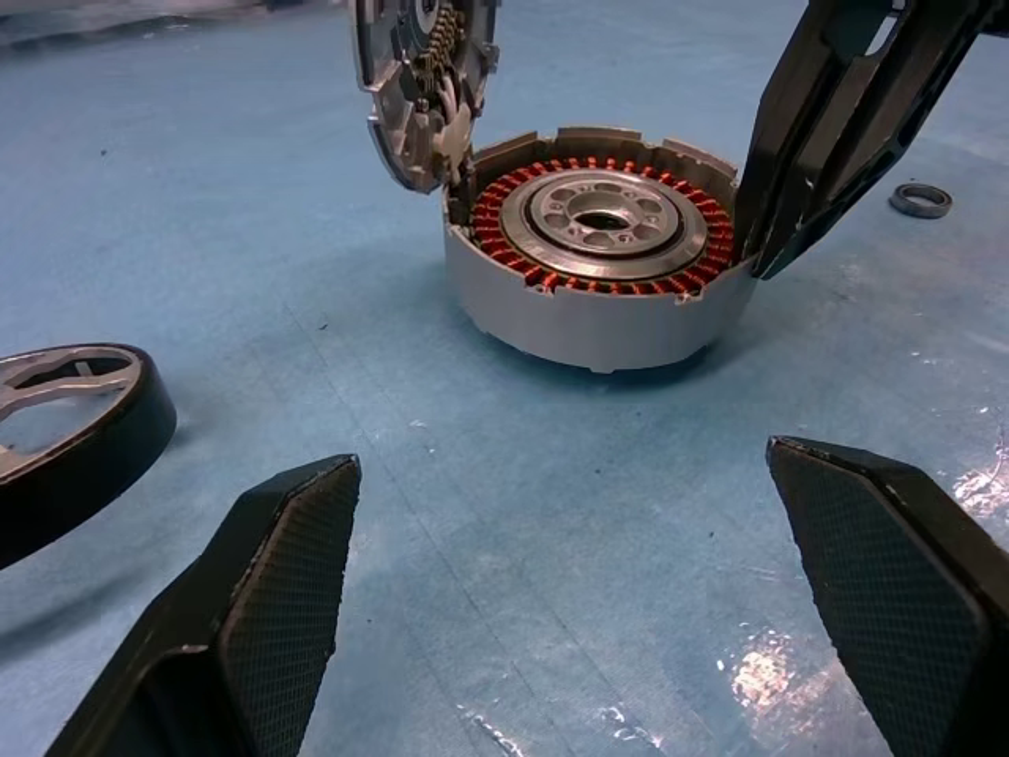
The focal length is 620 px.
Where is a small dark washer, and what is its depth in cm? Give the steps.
Location: (919, 199)
Edge pixels: (888, 201), (951, 201)
Size in the image = 951 − 888 = 63 px
True size ≈ 2.5 cm
Distance from the camera = focal length × true size ÷ size in the image = 620 × 2.5 ÷ 63 = 24.6 cm
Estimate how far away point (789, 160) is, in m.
0.152
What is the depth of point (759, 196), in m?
0.159
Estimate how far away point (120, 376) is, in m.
0.138
